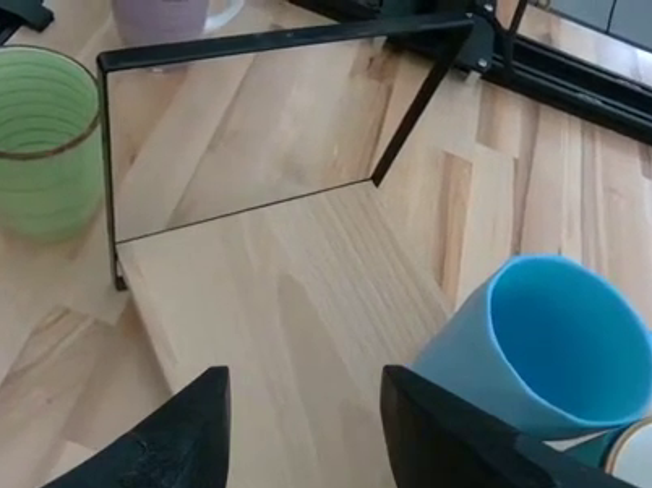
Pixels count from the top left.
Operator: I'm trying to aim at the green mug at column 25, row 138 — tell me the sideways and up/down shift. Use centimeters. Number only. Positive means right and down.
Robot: (-16.4, -3.2)
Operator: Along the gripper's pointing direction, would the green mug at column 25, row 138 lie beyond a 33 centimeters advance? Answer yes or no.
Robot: no
